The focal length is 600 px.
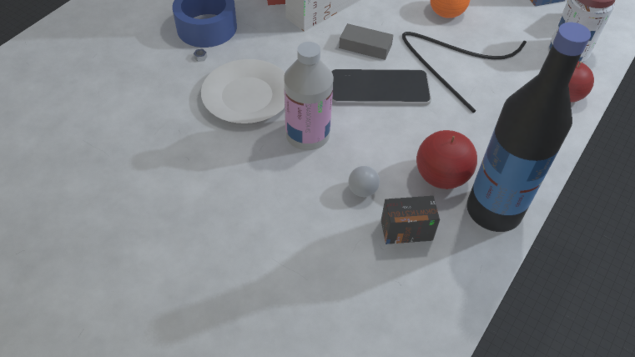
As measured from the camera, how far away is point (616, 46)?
1040 mm

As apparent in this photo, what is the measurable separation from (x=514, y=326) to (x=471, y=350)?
108.7cm

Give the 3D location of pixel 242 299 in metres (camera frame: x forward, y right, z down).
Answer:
(0.736, -0.092, 0.148)

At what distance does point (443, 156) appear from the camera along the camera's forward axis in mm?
793

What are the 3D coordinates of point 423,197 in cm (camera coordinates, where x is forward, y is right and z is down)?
(77.3, 13.6, 2.4)

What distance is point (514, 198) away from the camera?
2.439 ft

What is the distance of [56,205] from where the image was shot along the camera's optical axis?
32.05 inches

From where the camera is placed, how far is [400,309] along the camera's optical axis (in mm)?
733

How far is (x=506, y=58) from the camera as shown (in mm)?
1015

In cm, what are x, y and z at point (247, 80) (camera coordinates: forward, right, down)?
(96.5, -11.3, -15.8)

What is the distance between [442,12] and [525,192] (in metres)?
0.440

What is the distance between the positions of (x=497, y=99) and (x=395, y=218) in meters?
0.328

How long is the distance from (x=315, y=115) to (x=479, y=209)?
252mm

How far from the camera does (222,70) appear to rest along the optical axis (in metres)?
0.965

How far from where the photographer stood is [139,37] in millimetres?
1031

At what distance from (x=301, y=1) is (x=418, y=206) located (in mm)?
436

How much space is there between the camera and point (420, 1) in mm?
1107
